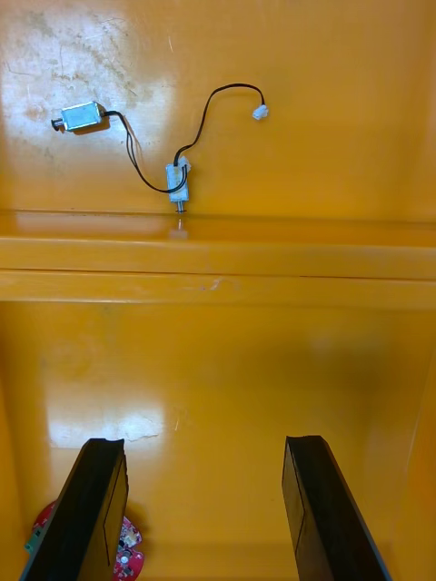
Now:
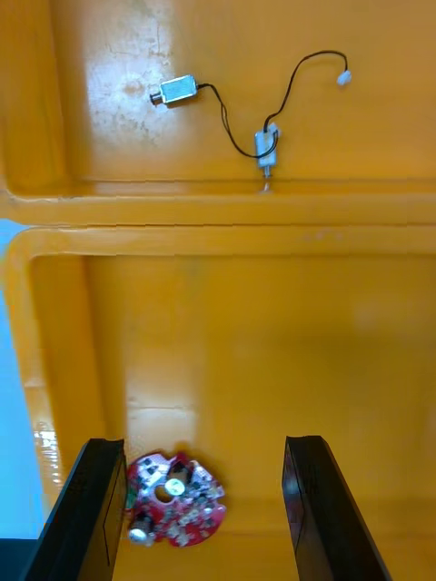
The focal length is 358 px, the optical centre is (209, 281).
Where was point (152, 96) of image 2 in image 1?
[53, 122]
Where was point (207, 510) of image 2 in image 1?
[124, 559]
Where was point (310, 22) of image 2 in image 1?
[223, 51]
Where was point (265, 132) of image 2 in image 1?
[175, 165]
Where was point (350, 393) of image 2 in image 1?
[275, 437]
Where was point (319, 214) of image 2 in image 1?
[211, 263]
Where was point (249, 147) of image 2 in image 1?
[159, 180]
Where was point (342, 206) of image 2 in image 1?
[237, 255]
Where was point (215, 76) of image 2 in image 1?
[123, 103]
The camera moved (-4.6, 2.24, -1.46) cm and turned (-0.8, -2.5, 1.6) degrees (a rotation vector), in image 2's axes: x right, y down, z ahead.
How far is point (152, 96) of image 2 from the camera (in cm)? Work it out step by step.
Match in image 1: (53, 122)
Lens distortion: small
Without the rotation = (53, 122) rotated by (0.8, 2.5, -1.6) degrees = (66, 123)
Parallax in x = 66 − 152 = -86 px
Pixels from centre = 66 − 209 = -143 px
Depth = (focal length × move right − pixels from centre × move ahead) ÷ parallax = (358 × (-4.6) − (-143) × (-1.46)) ÷ (-86) = (-1646.8 − 208.78) ÷ (-86) = -1855.58 ÷ (-86) = 21.6 cm
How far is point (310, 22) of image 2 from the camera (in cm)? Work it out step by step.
Match in image 1: (223, 51)
Lens distortion: too large to triangulate
Estimated depth ≈ 20.6 cm
